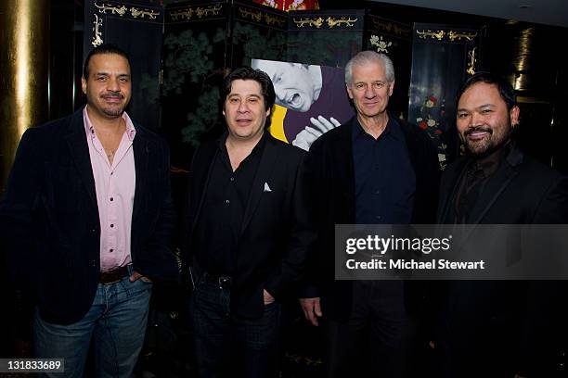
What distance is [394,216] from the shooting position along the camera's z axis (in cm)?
233

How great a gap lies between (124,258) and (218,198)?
1.80ft

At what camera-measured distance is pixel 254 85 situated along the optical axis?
2246 mm

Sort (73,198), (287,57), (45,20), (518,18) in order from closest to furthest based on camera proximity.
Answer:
(73,198)
(45,20)
(287,57)
(518,18)

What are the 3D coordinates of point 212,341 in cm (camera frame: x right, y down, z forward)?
(-36, 77, 224)

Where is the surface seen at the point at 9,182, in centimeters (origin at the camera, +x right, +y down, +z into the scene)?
(-123, -3, 198)

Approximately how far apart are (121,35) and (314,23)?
162 centimetres

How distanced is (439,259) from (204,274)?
3.80 feet

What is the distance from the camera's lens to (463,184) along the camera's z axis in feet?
6.89

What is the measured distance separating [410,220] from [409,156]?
1.14ft

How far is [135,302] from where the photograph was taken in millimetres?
2252

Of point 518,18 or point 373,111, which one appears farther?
point 518,18

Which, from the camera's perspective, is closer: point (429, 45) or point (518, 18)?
point (429, 45)

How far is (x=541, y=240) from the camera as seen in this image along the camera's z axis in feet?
5.85

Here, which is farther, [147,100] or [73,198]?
[147,100]

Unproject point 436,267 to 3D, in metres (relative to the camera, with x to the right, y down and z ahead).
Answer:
(0.75, 0.38, 2.17)

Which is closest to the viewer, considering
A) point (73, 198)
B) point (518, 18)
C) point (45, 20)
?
point (73, 198)

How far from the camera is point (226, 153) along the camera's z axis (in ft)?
7.63

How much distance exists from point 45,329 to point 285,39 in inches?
116

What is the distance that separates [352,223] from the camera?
2.31 metres

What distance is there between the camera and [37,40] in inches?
131

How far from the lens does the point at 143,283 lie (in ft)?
7.50

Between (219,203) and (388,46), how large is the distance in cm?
256
